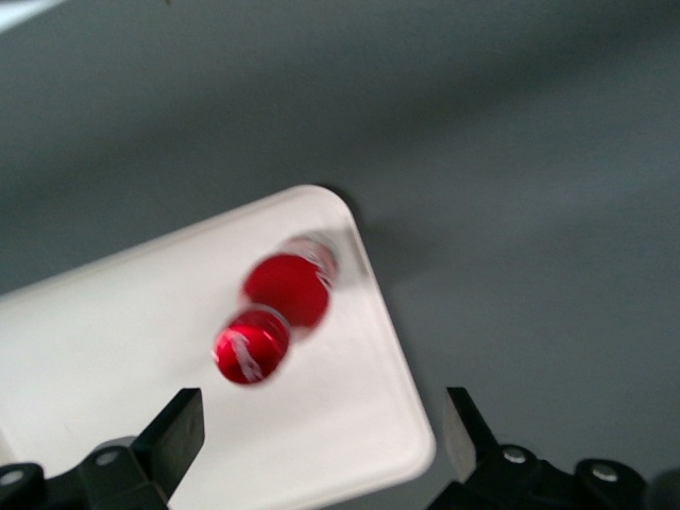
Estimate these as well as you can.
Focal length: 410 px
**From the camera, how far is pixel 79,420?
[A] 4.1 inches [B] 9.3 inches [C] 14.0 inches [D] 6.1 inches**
[C] 14.0 inches

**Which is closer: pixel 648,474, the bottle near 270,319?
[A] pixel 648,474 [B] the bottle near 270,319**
[B] the bottle near 270,319

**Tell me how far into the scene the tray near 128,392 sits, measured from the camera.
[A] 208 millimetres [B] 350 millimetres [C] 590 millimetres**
[B] 350 millimetres

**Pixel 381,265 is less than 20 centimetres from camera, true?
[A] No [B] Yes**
[A] No

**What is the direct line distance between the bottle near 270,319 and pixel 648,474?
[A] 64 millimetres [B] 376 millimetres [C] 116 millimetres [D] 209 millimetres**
[B] 376 millimetres

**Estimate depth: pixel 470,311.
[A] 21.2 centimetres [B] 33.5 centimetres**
[B] 33.5 centimetres

